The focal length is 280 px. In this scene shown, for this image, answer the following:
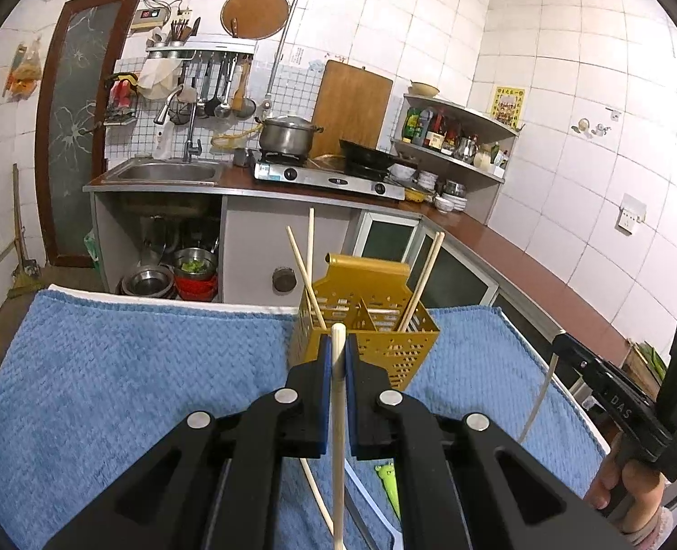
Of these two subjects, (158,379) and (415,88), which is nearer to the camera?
(158,379)

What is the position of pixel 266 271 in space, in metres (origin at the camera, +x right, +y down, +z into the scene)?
(-0.338, -0.018, 1.291)

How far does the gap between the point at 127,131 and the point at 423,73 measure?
184.9 centimetres

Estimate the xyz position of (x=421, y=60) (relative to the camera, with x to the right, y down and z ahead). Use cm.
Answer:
(54.3, -139.4, 137.1)

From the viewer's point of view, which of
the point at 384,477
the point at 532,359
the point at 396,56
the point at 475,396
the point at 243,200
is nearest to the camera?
the point at 384,477

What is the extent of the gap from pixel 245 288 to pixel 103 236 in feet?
2.406

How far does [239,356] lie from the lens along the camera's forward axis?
0.355 meters

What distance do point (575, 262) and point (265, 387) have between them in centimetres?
147.3

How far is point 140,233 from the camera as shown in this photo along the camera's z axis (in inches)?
52.99

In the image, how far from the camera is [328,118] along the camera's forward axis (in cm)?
142.3

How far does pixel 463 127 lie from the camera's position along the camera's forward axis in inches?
60.91

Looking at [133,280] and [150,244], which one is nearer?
[133,280]

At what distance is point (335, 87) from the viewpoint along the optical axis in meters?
1.333

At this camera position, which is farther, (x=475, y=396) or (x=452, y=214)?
(x=452, y=214)

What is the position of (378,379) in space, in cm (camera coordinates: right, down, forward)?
(1.3, 3.4, 8.6)

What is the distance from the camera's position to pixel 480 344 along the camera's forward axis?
20.43 inches

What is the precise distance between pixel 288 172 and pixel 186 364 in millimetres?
922

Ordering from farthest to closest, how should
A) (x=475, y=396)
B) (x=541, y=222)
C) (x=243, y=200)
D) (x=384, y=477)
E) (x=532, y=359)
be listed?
(x=541, y=222), (x=243, y=200), (x=532, y=359), (x=475, y=396), (x=384, y=477)

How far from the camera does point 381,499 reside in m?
0.228

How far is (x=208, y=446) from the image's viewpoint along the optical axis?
0.052m

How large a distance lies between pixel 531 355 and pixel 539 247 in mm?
1019

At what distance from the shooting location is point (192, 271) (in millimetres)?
1187

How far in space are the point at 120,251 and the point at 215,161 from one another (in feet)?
2.238
